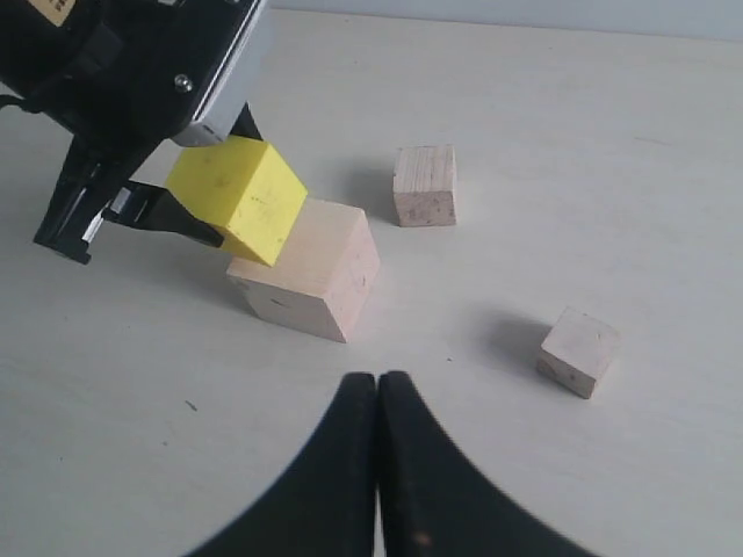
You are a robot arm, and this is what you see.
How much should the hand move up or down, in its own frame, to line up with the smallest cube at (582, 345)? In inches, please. 4 inches down
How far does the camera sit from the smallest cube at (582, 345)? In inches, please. 15 inches
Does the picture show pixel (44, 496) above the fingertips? No
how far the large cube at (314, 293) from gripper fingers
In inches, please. 11 inches
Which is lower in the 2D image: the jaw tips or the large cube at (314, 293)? The jaw tips
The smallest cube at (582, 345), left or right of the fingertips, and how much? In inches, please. 6 inches to the right
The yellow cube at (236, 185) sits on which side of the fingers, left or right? Left
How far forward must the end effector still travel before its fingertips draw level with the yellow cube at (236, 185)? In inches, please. 9 inches
